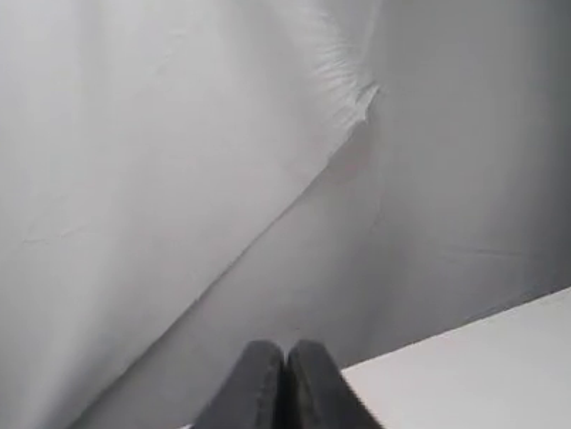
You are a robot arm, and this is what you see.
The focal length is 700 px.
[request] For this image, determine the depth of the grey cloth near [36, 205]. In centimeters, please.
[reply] It's about 93.2 centimetres away.
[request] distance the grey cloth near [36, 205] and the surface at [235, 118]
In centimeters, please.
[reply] Roughly 29.2 centimetres.
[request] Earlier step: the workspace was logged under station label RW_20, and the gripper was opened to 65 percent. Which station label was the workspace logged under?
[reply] The workspace was logged under station label RW_20.
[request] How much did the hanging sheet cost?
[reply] I can't tell what the sheet cost from a photo.
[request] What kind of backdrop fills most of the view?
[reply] Most of the view is filled by hanging pale grey sheeting that looks like fabric.
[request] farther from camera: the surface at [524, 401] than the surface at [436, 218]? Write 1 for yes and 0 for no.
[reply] 0
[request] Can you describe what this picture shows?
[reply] Dark gripper fingers point up from the bottom edge toward a plain white surface, with creased grey sheeting hanging behind it.
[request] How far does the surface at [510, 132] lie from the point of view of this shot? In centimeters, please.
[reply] It's 87.2 centimetres away.
